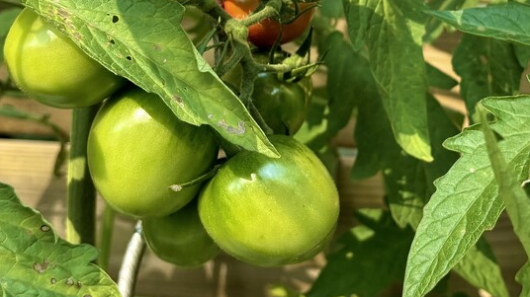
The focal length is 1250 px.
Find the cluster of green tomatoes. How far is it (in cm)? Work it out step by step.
Position in the image: (189, 153)
Edges: (15, 23), (334, 222)
Apparent size = √((334 − 15)² + (222 − 23)²) = 376 px
Real size ≈ 15.0 cm
Distance from the camera = focal length × real size ÷ apparent size = 1250 × 15.0 ÷ 376 = 49.9 cm
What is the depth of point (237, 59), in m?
0.511
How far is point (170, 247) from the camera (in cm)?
55.2
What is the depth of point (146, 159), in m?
0.487
